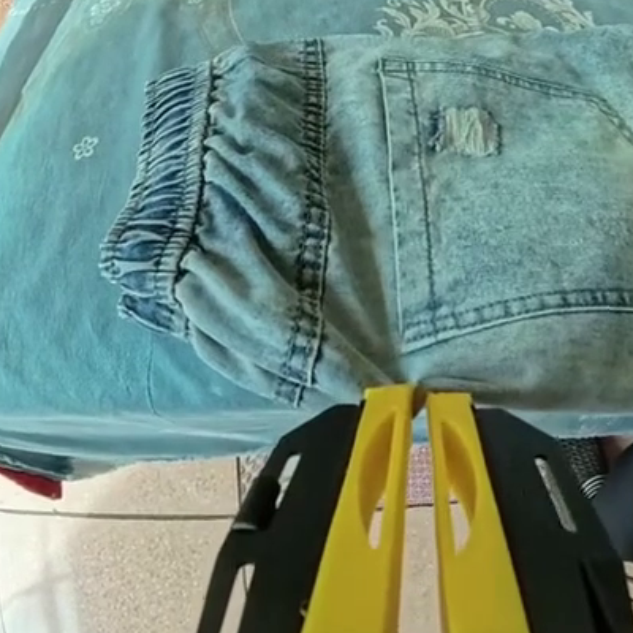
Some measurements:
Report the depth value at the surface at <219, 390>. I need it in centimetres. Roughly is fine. 30 cm, roughly.
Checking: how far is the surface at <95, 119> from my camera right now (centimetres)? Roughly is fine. It's 39 cm away.
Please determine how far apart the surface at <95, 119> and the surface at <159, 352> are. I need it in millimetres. Around 250 mm, point to point.
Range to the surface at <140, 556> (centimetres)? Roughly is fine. Estimated at 85 cm.
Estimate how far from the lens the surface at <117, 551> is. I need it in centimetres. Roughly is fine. The depth is 86 cm.
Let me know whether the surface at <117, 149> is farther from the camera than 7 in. yes
